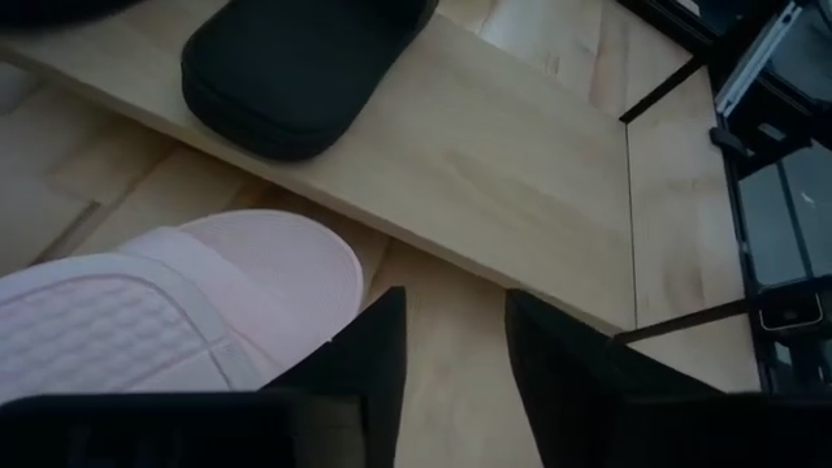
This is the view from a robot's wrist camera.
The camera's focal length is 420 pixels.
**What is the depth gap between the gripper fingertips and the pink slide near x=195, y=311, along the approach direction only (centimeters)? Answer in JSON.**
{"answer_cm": 2.1}

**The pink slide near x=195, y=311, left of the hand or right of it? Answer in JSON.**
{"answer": "left"}

